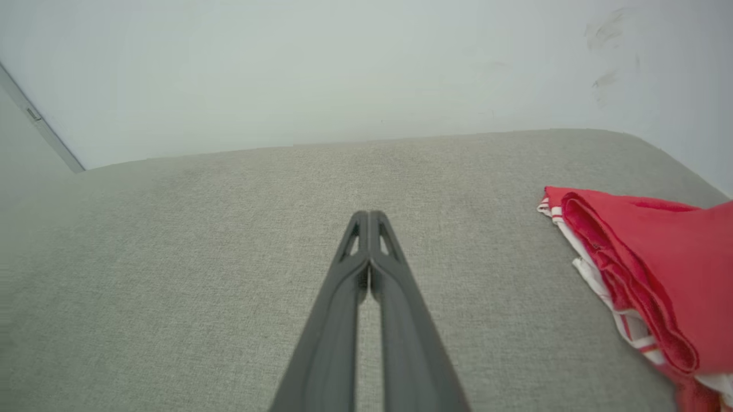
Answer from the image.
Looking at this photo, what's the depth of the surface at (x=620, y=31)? 0.471 m.
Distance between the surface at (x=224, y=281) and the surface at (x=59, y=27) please 0.828 m.
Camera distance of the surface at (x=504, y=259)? 0.235 m.
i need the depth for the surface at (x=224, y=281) 0.253 m.
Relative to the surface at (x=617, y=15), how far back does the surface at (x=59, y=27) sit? 0.141 m.
